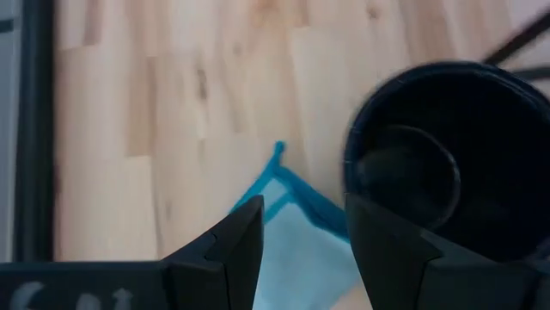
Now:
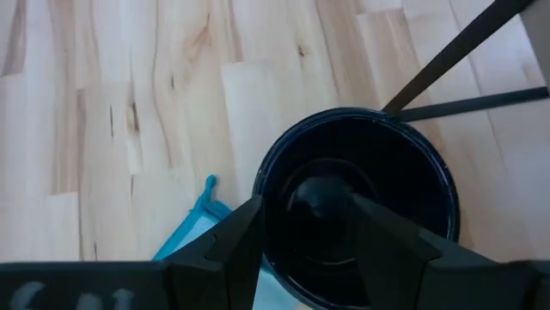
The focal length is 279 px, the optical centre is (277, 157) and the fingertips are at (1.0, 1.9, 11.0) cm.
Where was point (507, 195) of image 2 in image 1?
out of view
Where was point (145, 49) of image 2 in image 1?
[212, 17]
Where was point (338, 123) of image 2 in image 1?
[435, 78]
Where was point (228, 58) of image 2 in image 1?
[295, 22]
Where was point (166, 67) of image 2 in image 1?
[232, 34]
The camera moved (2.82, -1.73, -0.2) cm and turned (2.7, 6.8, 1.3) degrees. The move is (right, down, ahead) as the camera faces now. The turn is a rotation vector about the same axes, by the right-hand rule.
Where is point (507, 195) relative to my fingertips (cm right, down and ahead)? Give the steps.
Same point in image 1: out of view, so can't triangulate
Depth ~ 22.3 cm
Right of the camera ~ 18.6 cm
Down from the camera ~ 3.1 cm
From the fingertips = (right, down, depth) - fingertips = (18.6, 3.1, 22.3) - (1.0, 1.9, 11.0) = (17.6, 1.2, 11.3) cm
If I closed now, would that point be between the fingertips? no
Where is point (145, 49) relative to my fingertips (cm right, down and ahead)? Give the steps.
Same point in image 1: (212, 17)
Lens distortion: small
With the camera's turn undone = (212, 17) rotated by (-2.7, -6.8, -1.3) degrees = (175, 30)
Disparity in x = 175 - 145 = 30 px
Pixels from centre = 175 - 277 = -102 px
Depth = (focal length * move right - pixels from centre * move ahead) / disparity = (279 * 2.82 - (-102) * (-0.2)) / 30 = (786.78 - 20.4) / 30 = 766.38 / 30 = 25.5 cm
Right of the camera = (x - centre x) * depth / focal length = (145 - 277) * 25.5 / 279 = -12.1 cm
Down from the camera = (y - centre y) * depth / focal length = (49 - 157) * 25.5 / 279 = -9.9 cm
From the fingertips = (right, down, depth) - fingertips = (-12.1, -9.9, 25.5) - (1.0, 1.9, 11.0) = (-13.1, -11.8, 14.5) cm
If I closed now, would that point be between the fingertips? no
